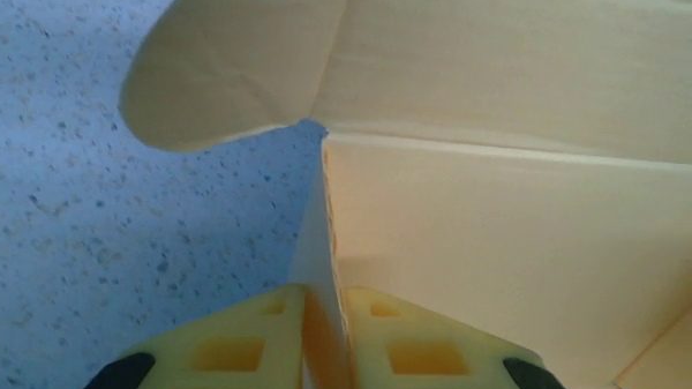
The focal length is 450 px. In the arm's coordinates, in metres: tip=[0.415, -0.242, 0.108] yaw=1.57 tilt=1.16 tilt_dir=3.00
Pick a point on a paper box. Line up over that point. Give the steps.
Paper box: at (493, 73)
Spot straight below the gripper: (329, 309)
Offset right in the picture ≈ 0.020 m
Offset up in the picture ≈ 0.036 m
Picture right, in the arm's axes = (cos(yaw), sin(yaw)) = (cos(1.57), sin(1.57)) = (0.001, 1.000)
Picture up, in the arm's axes = (-sin(yaw), cos(yaw)) = (-1.000, 0.001)
Move = offset right × picture right + offset up × picture up = 0.020 × (0.001, 1.000) + 0.036 × (-1.000, 0.001) = (-0.036, 0.020) m
New position = tip + move = (0.415, -0.242) + (-0.036, 0.020) = (0.379, -0.222) m
Length of the move = √((-0.036)² + 0.020²) = 0.041 m
Lined up already (within 0.02 m)? 0.041 ≥ 0.02, so no
